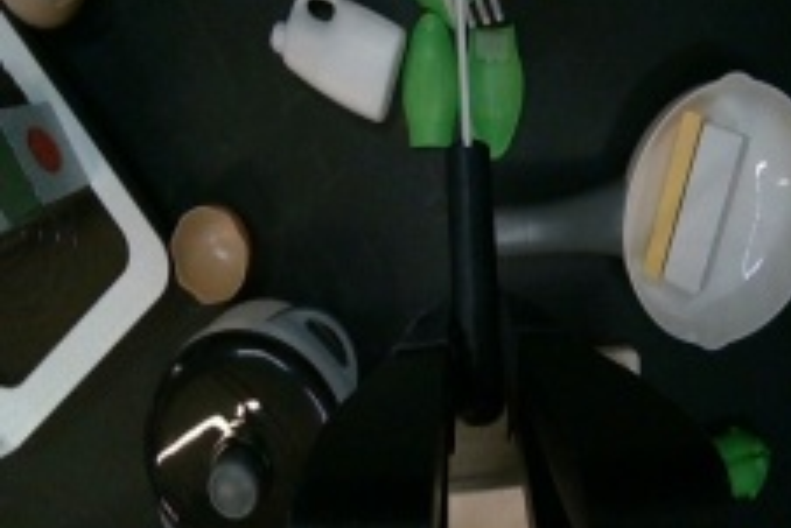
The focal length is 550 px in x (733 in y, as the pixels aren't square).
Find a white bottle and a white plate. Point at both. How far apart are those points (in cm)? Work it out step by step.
White bottle: pixel (344, 50), depth ≈ 28.9 cm
White plate: pixel (729, 197), depth ≈ 30.7 cm
Gap in the image plane ≈ 22.0 cm
Depth gap = 30.7 - 28.9 = 1.8 cm
Straight-line distance = √(gap in the image plane² + depth gap²) = √(22.0² + 1.8²) = 22.1 cm
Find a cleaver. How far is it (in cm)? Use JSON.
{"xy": [477, 274], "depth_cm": 12.4}
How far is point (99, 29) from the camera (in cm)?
30.7
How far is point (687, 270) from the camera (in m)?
0.309
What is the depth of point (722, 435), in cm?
36.3
